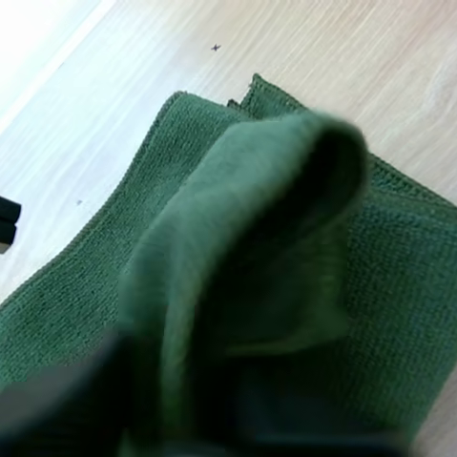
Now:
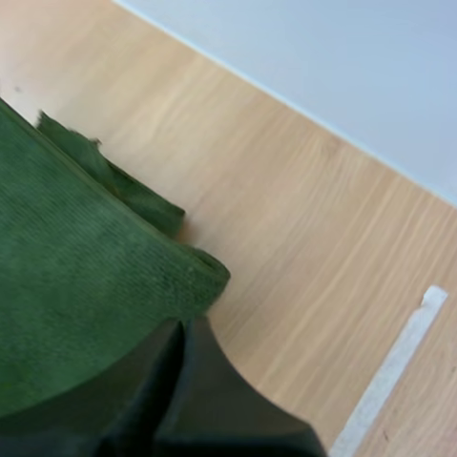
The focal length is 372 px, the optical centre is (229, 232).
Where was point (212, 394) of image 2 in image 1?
on the gripper
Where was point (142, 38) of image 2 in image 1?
out of view
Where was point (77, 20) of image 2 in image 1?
out of view
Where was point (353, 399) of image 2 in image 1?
out of view
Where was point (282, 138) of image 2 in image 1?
out of view
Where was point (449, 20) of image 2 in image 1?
out of view
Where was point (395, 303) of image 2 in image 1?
out of view
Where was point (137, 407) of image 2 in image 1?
on the gripper
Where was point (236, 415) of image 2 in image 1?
on the gripper
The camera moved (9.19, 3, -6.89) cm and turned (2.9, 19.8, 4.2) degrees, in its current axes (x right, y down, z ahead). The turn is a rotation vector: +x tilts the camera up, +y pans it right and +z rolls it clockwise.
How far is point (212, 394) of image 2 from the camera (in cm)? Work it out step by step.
Match in image 1: it moves with the camera, so can't triangulate
Depth by eye ≈ 6.8 cm
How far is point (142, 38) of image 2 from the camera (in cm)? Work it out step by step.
Match in image 1: out of view, so can't triangulate
Depth by eye ≈ 27.1 cm
